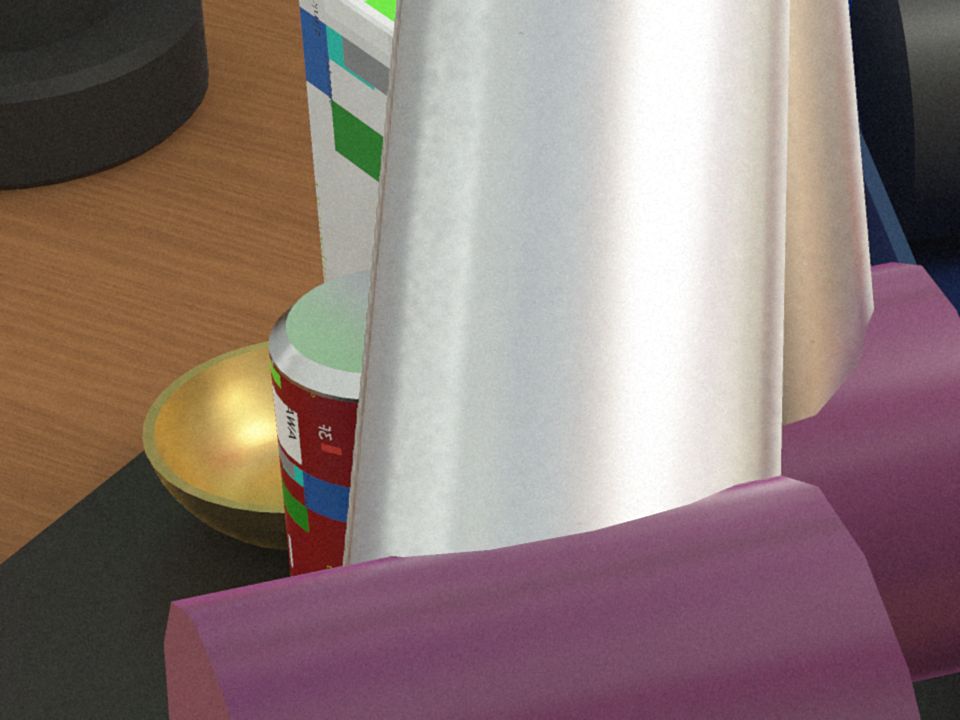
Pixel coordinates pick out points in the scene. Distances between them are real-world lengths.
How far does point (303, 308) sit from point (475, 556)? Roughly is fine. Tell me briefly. Around 15 in.
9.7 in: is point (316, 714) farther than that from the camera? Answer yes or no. Yes.
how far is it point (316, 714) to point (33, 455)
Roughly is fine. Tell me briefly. About 24 in.
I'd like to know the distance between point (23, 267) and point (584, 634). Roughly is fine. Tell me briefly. 28 in
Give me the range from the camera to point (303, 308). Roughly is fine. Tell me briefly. About 37 in.
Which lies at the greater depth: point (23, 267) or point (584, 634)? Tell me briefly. Probably point (23, 267).
